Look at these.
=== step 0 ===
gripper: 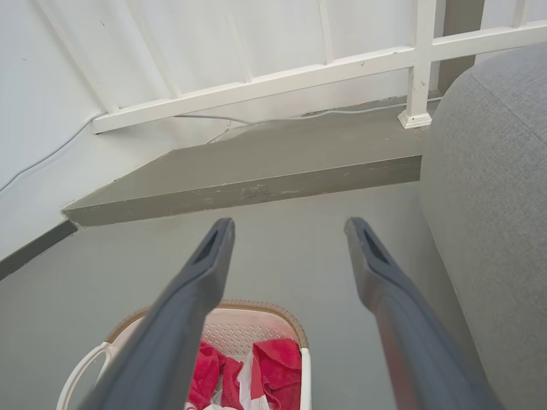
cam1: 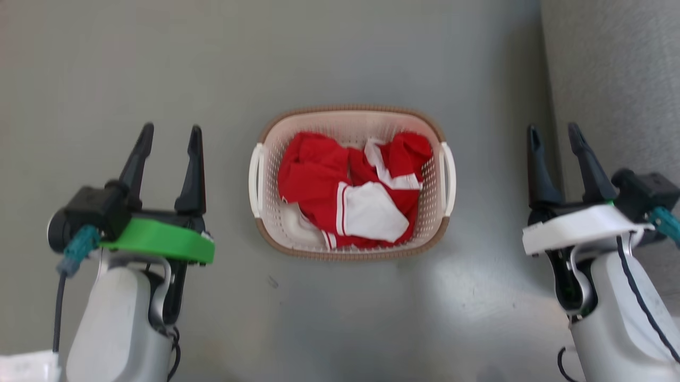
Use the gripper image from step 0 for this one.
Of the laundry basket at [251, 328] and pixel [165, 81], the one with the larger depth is pixel [165, 81].
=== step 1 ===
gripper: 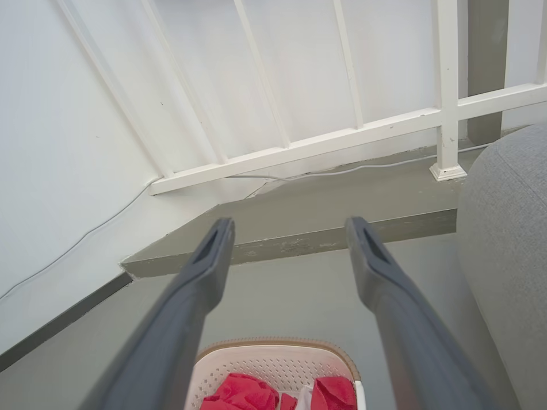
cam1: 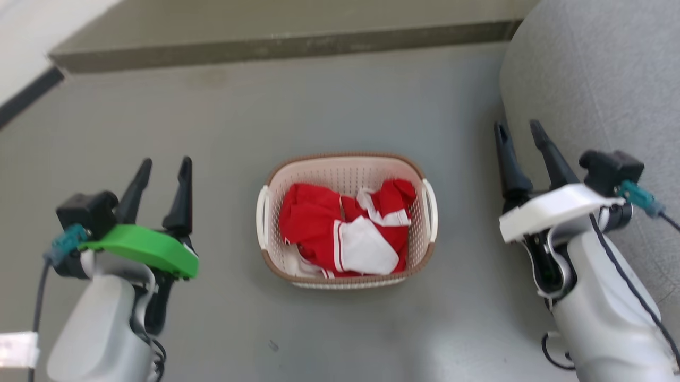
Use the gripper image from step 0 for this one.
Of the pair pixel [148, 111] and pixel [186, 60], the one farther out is pixel [186, 60].
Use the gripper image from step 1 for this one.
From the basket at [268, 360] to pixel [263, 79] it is 0.583 meters.
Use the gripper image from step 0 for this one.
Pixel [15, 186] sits 0.712 meters from the camera.
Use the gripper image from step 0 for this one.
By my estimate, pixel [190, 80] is 0.895 meters from the camera.
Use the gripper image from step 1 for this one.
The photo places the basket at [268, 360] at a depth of 0.440 meters.
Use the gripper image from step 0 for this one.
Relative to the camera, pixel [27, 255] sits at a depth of 0.789 meters.
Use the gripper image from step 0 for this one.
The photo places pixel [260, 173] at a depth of 0.692 meters.
